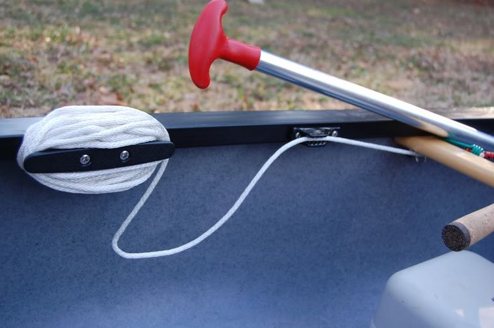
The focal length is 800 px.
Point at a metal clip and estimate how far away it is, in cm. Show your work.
Location: (315, 134)
Edge pixels: (293, 135), (337, 133)
Size in the image = sqrt((337 - 293)^2 + (135 - 133)^2) = 44 px
Actual size ≈ 5.4 cm
Distance = focal length * actual size / size in the image = 800 * 5.4 / 44 = 98.2 cm
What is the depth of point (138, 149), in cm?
84.2
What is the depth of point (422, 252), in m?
1.225
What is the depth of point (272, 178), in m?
1.037
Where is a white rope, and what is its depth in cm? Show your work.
Location: (125, 178)
Edge pixels: (23, 146), (417, 154)
Size in the image = sqrt((417 - 23)^2 + (154 - 146)^2) = 394 px
Actual size ≈ 40.4 cm
Distance = focal length * actual size / size in the image = 800 * 40.4 / 394 = 82.0 cm
